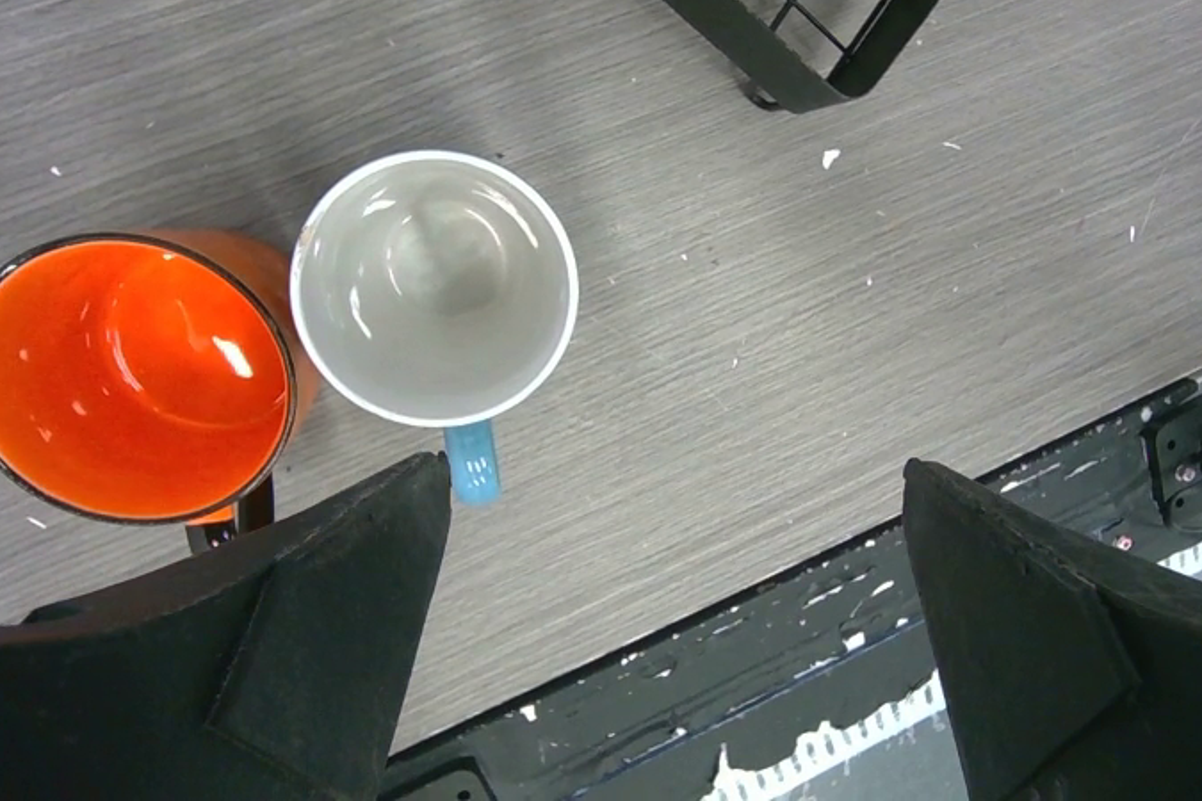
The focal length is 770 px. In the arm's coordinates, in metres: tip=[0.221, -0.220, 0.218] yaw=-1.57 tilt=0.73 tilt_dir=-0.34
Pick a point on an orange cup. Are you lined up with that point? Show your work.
Orange cup: at (139, 381)
Going straight down, the gripper lands at: (547, 332)
Offset right in the picture ≈ -0.158 m
Offset up in the picture ≈ -0.013 m
Picture right, in the arm's axes = (cos(yaw), sin(yaw)) = (cos(-1.57), sin(-1.57)) = (0.001, -1.000)
Picture up, in the arm's axes = (-sin(yaw), cos(yaw)) = (1.000, 0.001)
Move = offset right * picture right + offset up * picture up = -0.158 * (0.001, -1.000) + (-0.013) * (1.000, 0.001) = (-0.013, 0.158) m
Goal = tip + move = (0.221, -0.220) + (-0.013, 0.158) = (0.208, -0.062) m
Distance to move = sqrt((-0.013)^2 + 0.158^2) = 0.159 m
Lined up (within 0.02 m)? 0.159 >= 0.02, so no
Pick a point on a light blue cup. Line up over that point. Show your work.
Light blue cup: at (433, 280)
Going straight down, the gripper lands at: (547, 332)
Offset right in the picture ≈ -0.047 m
Offset up in the picture ≈ 0.024 m
Picture right, in the arm's axes = (cos(yaw), sin(yaw)) = (cos(-1.57), sin(-1.57)) = (0.001, -1.000)
Picture up, in the arm's axes = (-sin(yaw), cos(yaw)) = (1.000, 0.001)
Move = offset right * picture right + offset up * picture up = -0.047 * (0.001, -1.000) + 0.024 * (1.000, 0.001) = (0.024, 0.047) m
Goal = tip + move = (0.221, -0.220) + (0.024, 0.047) = (0.245, -0.173) m
Distance to move = sqrt(0.024^2 + 0.047^2) = 0.053 m
Lined up before moving (within 0.02 m)? 0.053 >= 0.02, so no
